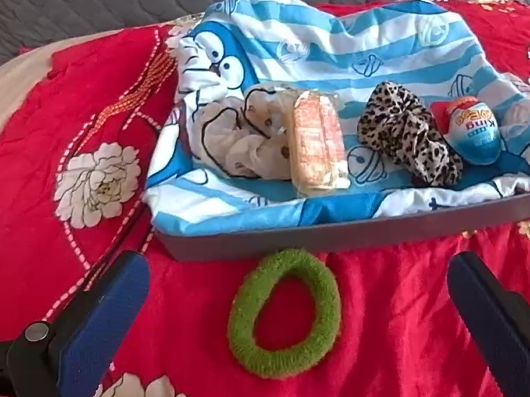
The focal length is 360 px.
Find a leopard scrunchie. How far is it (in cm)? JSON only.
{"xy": [409, 132], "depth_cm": 25.7}
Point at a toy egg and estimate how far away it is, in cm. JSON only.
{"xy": [468, 127], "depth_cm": 26.2}
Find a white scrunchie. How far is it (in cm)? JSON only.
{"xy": [232, 135], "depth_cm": 27.0}
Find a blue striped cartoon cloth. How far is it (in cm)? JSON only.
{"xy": [337, 54], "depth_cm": 36.6}
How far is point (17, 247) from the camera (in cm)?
22.7
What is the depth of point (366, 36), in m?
0.350
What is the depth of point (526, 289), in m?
0.201
